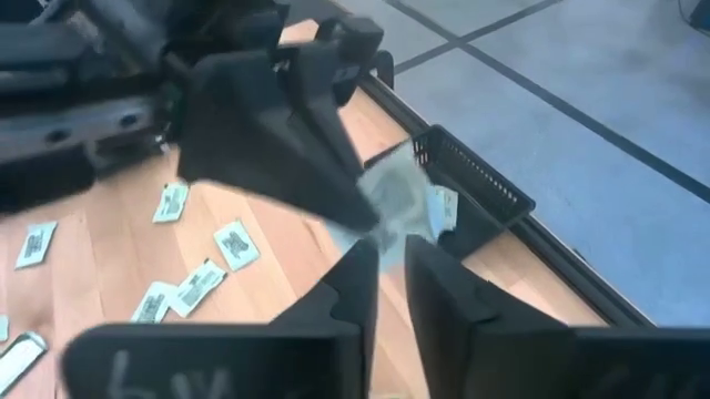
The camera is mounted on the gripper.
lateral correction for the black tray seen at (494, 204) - Right
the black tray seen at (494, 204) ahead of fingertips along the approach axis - 280 millimeters
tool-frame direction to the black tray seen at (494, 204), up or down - Down
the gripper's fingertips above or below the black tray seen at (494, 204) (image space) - Below
